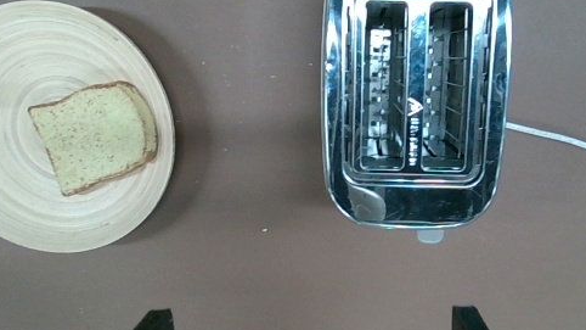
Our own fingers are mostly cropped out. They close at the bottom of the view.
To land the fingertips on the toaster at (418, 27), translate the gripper 0.073 metres to the right, 0.128 metres up and 0.232 metres forward.
